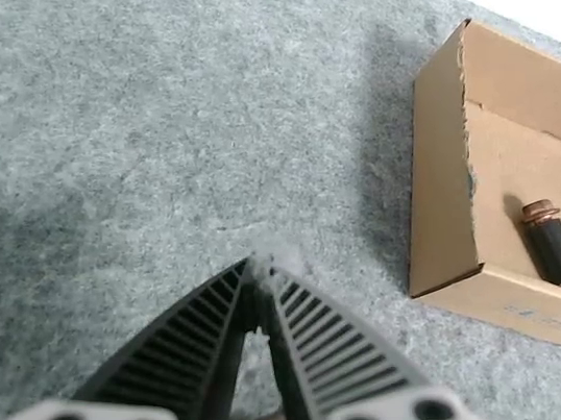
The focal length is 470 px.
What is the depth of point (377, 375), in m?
0.08
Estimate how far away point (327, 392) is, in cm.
8.1
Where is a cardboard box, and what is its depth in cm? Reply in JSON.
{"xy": [517, 129], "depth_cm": 31.3}
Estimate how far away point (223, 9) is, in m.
0.27
